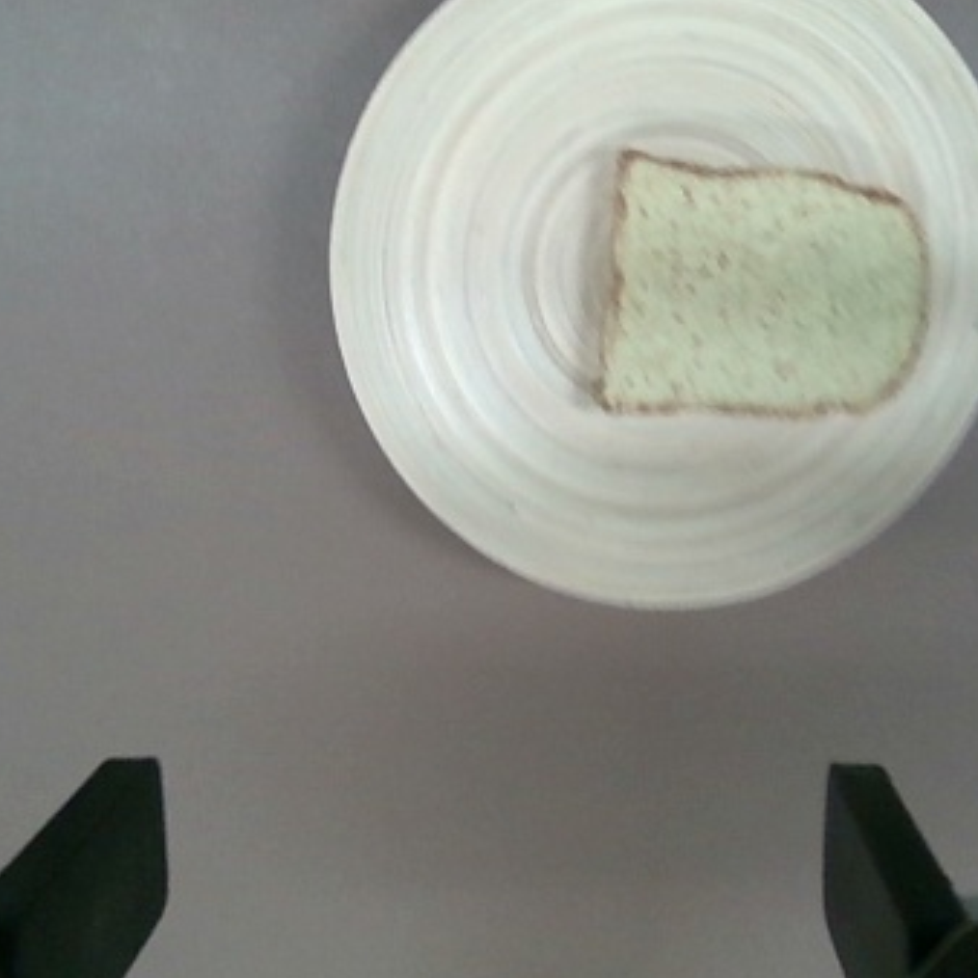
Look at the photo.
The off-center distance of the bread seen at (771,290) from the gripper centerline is 101 mm right.
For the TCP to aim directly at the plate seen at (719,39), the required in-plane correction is 77 mm right and 193 mm up.
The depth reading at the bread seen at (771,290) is 500 mm.
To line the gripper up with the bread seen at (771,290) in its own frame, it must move 84 mm up.
